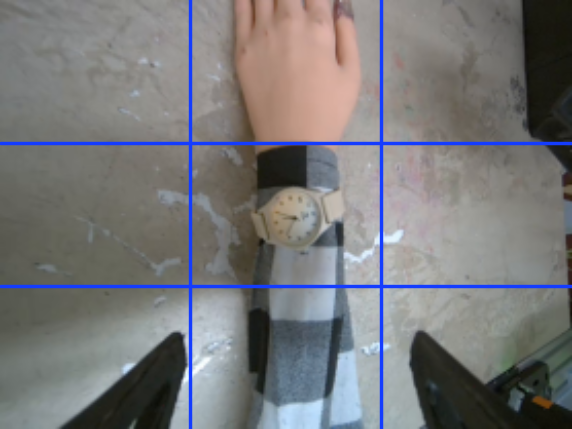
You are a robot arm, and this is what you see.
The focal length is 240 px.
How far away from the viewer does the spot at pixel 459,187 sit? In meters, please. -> about 0.281 metres
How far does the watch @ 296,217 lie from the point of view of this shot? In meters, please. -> about 0.132 metres
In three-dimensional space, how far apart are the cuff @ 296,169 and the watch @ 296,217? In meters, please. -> about 0.027 metres
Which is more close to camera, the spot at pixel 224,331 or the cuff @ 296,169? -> the cuff @ 296,169
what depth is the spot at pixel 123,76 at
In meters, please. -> about 0.148 metres
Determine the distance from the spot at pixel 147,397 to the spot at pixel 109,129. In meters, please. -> about 0.134 metres
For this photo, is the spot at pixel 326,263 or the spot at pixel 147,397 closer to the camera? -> the spot at pixel 147,397
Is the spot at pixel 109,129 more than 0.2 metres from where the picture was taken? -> no
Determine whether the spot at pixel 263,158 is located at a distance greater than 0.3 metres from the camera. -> no
